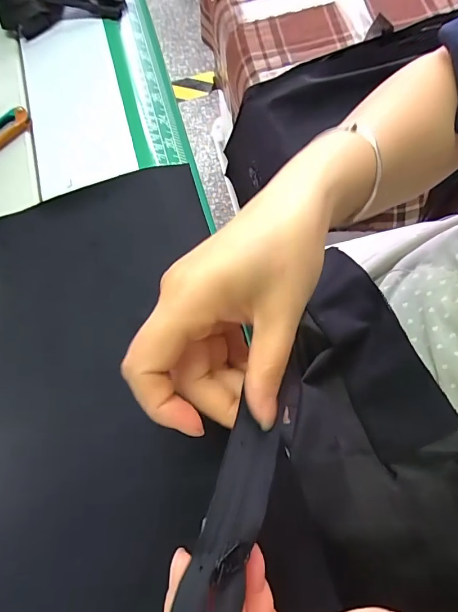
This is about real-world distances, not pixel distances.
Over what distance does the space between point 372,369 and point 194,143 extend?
104.1 centimetres

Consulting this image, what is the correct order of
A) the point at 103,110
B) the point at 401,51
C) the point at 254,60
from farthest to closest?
the point at 254,60, the point at 401,51, the point at 103,110

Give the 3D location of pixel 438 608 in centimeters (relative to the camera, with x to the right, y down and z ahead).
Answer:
(14.2, 20.5, 25.0)

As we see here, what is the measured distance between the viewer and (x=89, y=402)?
0.241m

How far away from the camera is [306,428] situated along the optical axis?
1.114 ft

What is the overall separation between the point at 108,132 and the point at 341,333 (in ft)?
1.001

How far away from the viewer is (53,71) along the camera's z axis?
367 mm

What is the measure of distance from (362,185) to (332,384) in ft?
0.658

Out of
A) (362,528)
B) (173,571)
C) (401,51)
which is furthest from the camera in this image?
(401,51)

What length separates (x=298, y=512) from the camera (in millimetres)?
296

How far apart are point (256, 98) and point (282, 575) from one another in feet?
2.178

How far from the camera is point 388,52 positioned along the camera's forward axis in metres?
0.584

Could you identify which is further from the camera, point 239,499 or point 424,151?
point 424,151

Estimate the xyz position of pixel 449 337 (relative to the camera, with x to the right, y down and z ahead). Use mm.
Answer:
(180, 26, 308)

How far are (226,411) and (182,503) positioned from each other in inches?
2.51

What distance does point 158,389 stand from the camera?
16.9cm

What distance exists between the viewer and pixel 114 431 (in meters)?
0.234

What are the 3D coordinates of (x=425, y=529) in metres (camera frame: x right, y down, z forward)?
(0.146, 0.165, 0.276)

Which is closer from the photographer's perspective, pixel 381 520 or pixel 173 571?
pixel 173 571

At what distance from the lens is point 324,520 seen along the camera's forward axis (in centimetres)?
29.1

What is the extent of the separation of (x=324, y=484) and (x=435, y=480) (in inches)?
3.34

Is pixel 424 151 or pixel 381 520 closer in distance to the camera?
pixel 424 151

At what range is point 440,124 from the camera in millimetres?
253
